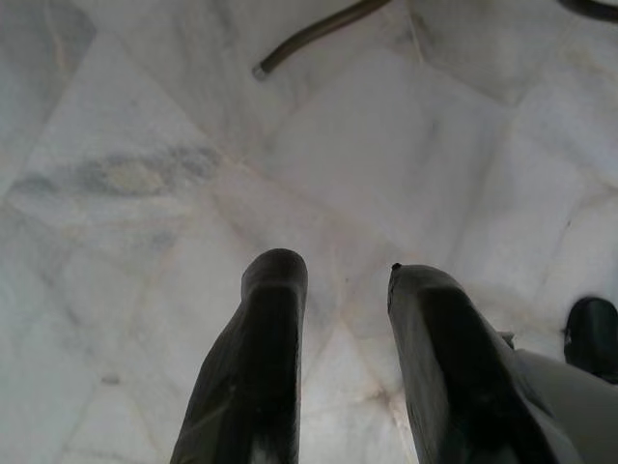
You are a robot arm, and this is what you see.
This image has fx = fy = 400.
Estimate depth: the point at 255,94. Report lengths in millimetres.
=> 646 millimetres
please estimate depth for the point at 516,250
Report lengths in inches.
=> 23.7 inches
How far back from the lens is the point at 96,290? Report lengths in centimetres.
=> 65.3 centimetres
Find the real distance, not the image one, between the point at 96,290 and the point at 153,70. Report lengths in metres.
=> 0.387 metres
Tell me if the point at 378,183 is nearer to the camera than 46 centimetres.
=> no
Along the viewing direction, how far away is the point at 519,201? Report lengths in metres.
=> 0.605 metres
